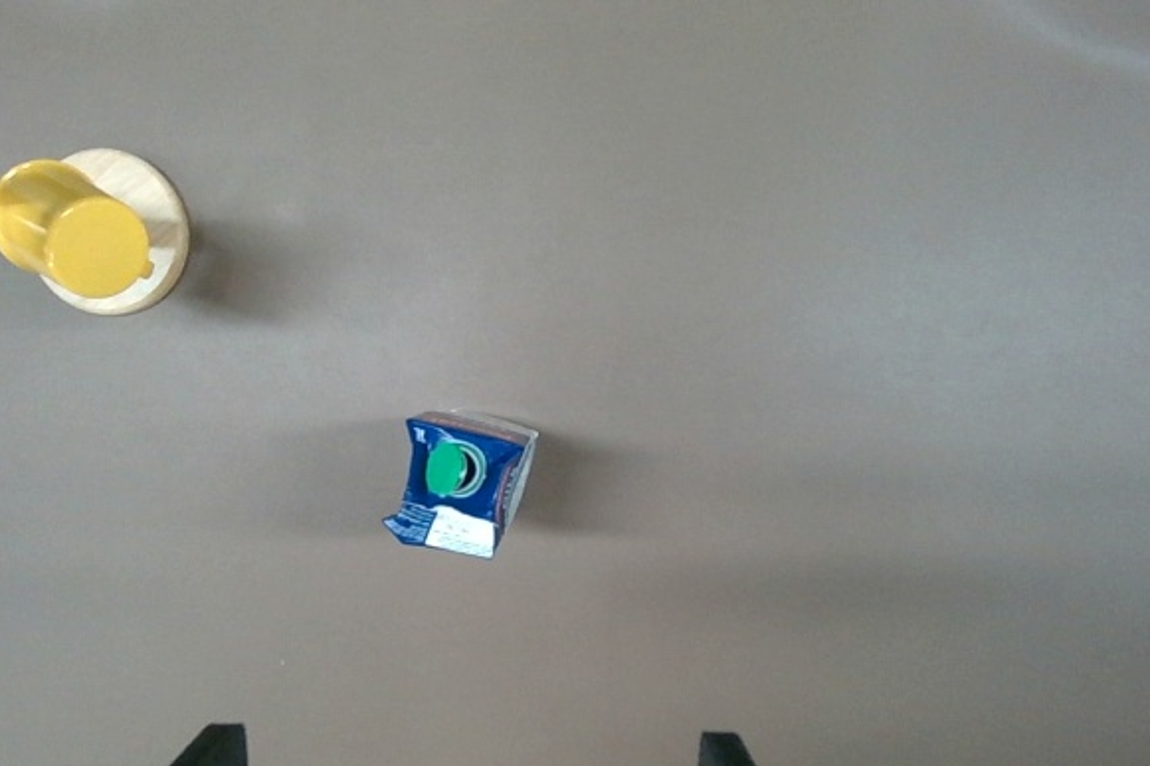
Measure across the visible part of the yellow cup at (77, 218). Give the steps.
Physical size ≈ 6.5 cm
Opposite edges: (49, 276), (94, 186)
Apparent size = √((94 - 49)² + (276 - 186)²) = 101 px
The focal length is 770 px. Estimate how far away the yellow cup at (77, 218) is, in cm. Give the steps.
Distance = focal length × physical size / apparent size = 770 × 6.5 / 101 = 49.6 cm
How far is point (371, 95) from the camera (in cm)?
60.6
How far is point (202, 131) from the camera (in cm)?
61.5
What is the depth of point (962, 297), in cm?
60.5
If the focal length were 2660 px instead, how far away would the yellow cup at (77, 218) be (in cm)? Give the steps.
Distance = focal length × physical size / apparent size = 2660 × 6.5 / 101 = 171.2 cm
